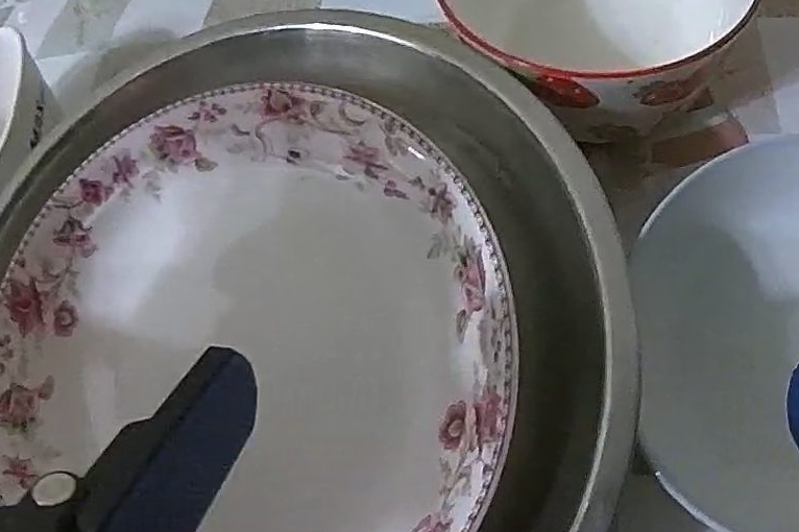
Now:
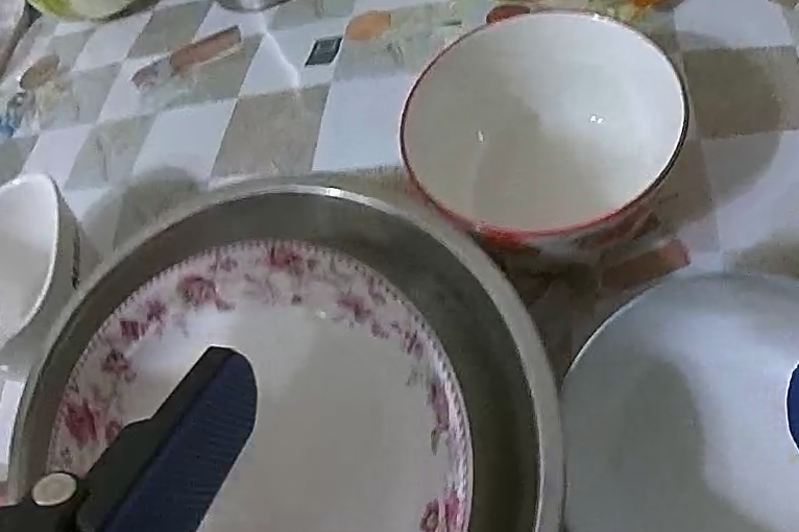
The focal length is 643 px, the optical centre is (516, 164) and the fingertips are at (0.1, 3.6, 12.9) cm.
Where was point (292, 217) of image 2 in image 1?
[294, 59]
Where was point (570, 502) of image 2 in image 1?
[643, 397]
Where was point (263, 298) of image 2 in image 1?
[253, 154]
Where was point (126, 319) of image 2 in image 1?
[88, 179]
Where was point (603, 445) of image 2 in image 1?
[671, 335]
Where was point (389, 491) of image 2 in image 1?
[400, 391]
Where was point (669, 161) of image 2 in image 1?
[744, 15]
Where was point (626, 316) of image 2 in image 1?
[698, 182]
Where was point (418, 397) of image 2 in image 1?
[443, 271]
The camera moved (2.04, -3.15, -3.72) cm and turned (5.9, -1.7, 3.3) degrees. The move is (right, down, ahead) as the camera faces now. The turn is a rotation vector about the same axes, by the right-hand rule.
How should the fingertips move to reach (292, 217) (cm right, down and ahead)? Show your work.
In image 1: (294, 59)
Lens distortion: too large to triangulate
Depth ≈ 24.8 cm
Right of the camera ≈ -9.0 cm
Down from the camera ≈ 2.1 cm
From the fingertips = (right, down, depth) − fingertips = (-9.0, 2.1, 24.8) − (0.1, 3.6, 12.9) = (-9.1, -1.5, 11.9) cm
Would the fingertips close on that exact spot? no
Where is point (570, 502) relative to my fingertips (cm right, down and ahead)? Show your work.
In image 1: (643, 397)
Lens distortion: large, but it has little effect on this depth
Without the rotation = (643, 397) rotated by (-5.9, 1.7, -3.3) degrees = (685, 468)
Shift in x = 685 − 570 = 115 px
Pixels from centre = 685 − 516 = 169 px
Depth = (focal length × move right − pixels from centre × move ahead) / shift = (643 × 2.04 − 169 × (-3.72)) / 115 = (1311.72 − (-628.68)) / 115 = 1940.4 / 115 = 16.9 cm
Right of the camera ≈ 1.6 cm
Down from the camera ≈ 9.9 cm
From the fingertips = (right, down, depth) − fingertips = (1.6, 9.9, 16.9) − (0.1, 3.6, 12.9) = (1.5, 6.3, 4.0) cm
Would the fingertips close on that exact spot? no
